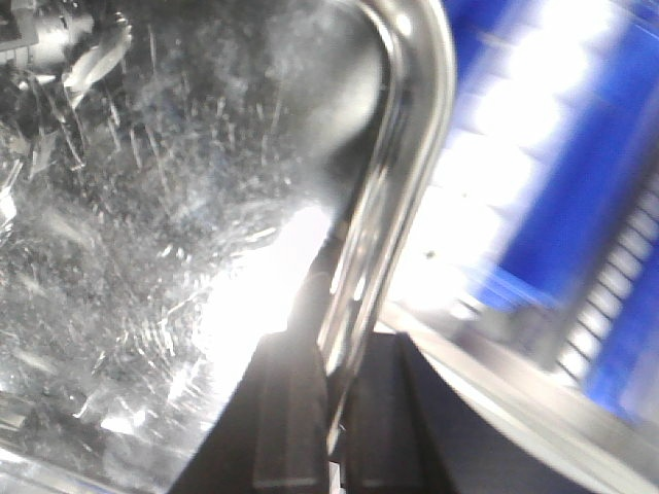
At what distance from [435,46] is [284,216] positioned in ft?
0.218

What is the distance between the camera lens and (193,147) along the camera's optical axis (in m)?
0.156

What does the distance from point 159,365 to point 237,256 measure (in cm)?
4.9

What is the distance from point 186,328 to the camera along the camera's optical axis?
6.72 inches

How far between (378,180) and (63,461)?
15.3 centimetres

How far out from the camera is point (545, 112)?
0.963ft

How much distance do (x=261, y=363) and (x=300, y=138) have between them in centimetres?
7.9

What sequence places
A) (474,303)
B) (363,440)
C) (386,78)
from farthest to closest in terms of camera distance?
(474,303) > (386,78) > (363,440)

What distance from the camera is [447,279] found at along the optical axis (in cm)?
29.0

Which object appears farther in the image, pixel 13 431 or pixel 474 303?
pixel 474 303

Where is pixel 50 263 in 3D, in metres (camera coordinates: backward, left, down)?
(-0.166, 0.090, 0.011)

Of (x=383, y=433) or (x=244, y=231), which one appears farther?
(x=244, y=231)

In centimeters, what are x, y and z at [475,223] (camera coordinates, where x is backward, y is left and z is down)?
(-29.0, -8.3, -0.4)

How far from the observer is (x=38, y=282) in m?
0.168

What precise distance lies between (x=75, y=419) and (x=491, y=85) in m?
0.258

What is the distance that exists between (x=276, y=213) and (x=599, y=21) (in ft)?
0.798

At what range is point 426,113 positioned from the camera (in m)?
0.149

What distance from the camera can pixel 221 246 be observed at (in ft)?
0.533

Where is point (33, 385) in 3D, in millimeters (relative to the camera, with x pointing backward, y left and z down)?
(-177, 102, 54)

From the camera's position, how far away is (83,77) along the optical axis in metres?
0.153

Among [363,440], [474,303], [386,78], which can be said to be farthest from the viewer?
[474,303]

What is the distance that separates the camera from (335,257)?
6.37 inches

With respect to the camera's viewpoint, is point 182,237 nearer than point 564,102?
Yes
